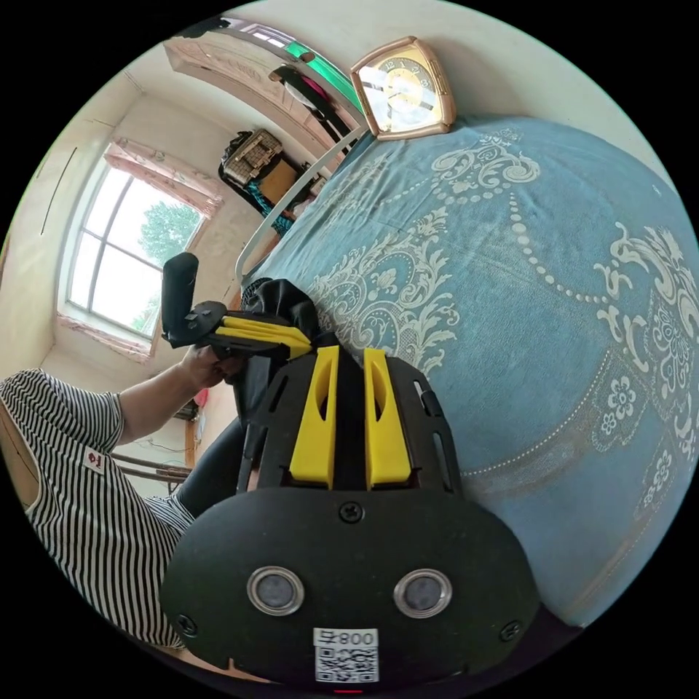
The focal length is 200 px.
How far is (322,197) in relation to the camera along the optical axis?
2.252ft

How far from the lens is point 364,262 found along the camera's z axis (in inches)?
15.34

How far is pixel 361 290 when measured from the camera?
36.8 centimetres

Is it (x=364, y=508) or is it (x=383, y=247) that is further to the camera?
(x=383, y=247)

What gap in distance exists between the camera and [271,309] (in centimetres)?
45.5

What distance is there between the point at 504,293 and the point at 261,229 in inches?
35.92

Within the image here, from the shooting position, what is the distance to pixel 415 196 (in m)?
0.361

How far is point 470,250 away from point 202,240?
344.2 centimetres

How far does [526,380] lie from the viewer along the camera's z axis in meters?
0.169

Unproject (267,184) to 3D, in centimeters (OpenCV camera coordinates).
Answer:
(-93.3, -187.1, 166.0)

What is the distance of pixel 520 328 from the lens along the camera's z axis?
0.186m

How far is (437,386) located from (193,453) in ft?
15.186

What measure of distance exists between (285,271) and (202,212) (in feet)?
9.315

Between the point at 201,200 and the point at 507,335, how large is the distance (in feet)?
11.409

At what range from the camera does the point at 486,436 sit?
180 mm

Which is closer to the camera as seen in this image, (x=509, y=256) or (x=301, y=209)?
(x=509, y=256)

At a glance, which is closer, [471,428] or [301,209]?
[471,428]

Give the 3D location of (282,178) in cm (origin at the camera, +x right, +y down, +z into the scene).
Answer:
(-77.8, -197.6, 169.0)

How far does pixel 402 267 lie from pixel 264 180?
2407 mm

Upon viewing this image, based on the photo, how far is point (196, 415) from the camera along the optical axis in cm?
314.5

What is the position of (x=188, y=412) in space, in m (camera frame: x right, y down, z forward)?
(-3.136, 1.090, 3.087)

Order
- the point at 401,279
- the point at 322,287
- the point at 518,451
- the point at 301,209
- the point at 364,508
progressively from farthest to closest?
the point at 301,209
the point at 322,287
the point at 401,279
the point at 518,451
the point at 364,508

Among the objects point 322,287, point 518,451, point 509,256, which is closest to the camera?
point 518,451
